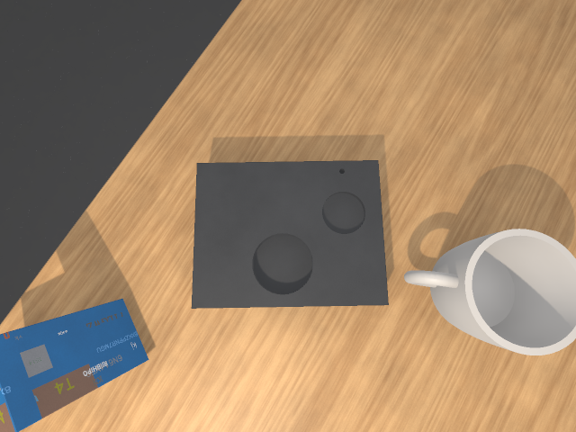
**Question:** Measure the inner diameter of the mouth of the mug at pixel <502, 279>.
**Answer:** 0.076 m.

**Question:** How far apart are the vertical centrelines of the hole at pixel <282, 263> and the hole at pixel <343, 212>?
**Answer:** 0.065 m.

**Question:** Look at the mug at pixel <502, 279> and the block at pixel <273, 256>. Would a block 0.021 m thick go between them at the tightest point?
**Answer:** No.

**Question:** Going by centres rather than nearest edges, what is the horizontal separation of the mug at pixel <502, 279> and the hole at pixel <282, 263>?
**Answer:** 0.170 m.

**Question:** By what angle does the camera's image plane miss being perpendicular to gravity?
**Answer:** 11°.

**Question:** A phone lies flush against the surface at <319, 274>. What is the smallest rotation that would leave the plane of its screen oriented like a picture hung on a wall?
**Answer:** 90°.

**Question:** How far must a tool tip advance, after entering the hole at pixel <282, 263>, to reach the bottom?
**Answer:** 0.011 m.

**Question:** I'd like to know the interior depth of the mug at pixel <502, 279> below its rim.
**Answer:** 0.065 m.

